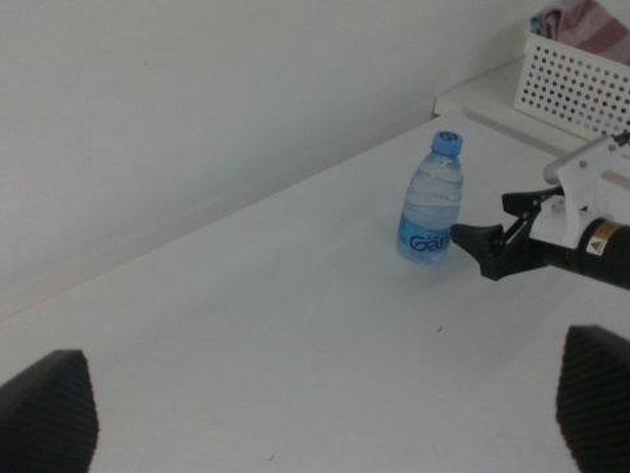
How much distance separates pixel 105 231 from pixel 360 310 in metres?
0.316

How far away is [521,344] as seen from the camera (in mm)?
621

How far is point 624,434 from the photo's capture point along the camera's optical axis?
98 mm

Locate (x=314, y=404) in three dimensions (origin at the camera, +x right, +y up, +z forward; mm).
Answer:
(-1, -157, 555)

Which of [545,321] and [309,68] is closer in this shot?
[545,321]

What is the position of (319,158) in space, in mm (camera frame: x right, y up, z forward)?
(7, 123, 936)

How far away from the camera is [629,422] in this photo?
0.316 feet

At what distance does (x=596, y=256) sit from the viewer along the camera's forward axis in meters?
0.530

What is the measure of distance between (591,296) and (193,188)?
1.635 ft

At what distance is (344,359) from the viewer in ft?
1.950

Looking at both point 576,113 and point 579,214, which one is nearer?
point 579,214

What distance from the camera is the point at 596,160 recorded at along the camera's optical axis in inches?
20.30

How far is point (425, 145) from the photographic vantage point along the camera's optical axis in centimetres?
91.1

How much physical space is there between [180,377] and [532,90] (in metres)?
0.749

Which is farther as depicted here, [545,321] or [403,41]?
[403,41]

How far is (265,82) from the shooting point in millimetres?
770

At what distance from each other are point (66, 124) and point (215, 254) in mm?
214

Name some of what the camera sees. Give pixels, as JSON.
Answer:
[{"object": "clear blue-capped water bottle", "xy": [431, 197]}]
